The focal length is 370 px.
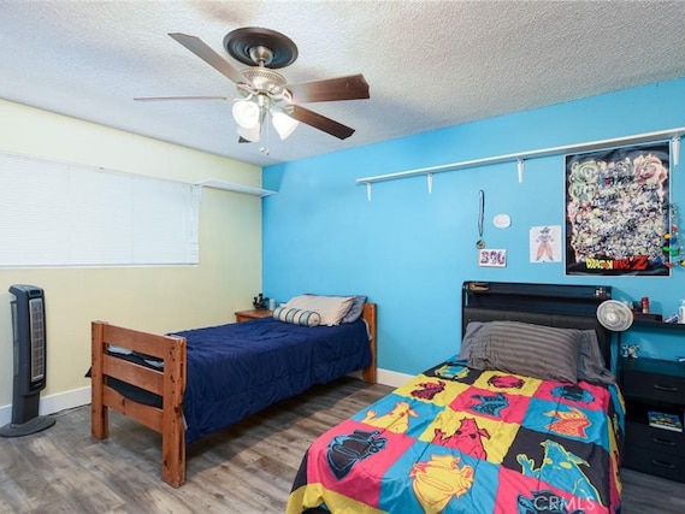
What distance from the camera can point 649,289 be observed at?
2492 millimetres

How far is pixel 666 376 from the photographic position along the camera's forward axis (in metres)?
2.13

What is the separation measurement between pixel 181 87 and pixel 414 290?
2.57 m

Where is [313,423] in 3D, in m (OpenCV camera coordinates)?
(-0.23, 1.33, 2.94)

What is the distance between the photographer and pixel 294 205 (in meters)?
4.54

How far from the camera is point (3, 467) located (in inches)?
90.3

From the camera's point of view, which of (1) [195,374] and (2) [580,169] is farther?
(2) [580,169]

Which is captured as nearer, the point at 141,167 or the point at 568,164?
the point at 568,164

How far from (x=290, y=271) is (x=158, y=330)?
1579 mm

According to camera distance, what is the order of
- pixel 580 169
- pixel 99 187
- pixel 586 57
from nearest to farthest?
pixel 586 57
pixel 580 169
pixel 99 187

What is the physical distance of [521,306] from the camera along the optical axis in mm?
2951

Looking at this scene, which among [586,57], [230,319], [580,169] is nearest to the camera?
[586,57]

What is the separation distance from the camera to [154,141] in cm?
376

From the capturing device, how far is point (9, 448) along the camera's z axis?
2527 mm

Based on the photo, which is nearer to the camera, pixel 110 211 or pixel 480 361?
pixel 480 361

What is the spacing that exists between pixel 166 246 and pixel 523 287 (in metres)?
3.46

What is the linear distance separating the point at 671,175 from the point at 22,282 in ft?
15.8

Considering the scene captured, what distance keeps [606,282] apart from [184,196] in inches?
157

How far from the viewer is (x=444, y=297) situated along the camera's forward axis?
3.37 meters

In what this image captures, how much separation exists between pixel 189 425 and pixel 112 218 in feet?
7.43

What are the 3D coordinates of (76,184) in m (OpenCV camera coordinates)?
(-2.34, -0.63, 3.24)

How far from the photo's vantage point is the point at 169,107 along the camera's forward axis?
116 inches

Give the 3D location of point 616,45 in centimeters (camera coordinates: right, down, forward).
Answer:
(154, -119, 205)
